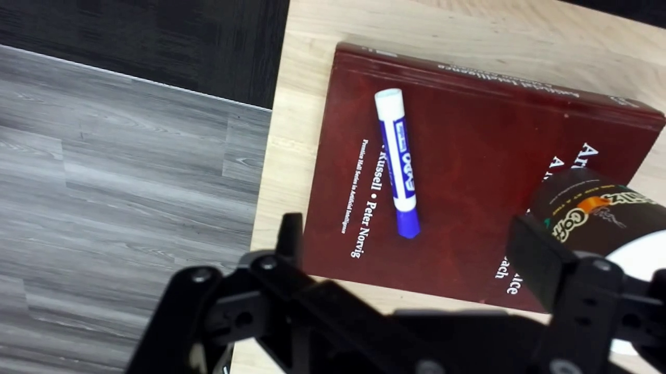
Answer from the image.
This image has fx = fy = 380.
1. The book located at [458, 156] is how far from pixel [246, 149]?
around 1.06 m
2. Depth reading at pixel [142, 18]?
around 1.10 m
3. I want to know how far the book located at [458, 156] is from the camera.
around 0.29 m
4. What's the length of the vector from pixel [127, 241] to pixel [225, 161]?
around 0.54 m
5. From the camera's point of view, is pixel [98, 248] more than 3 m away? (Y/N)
N
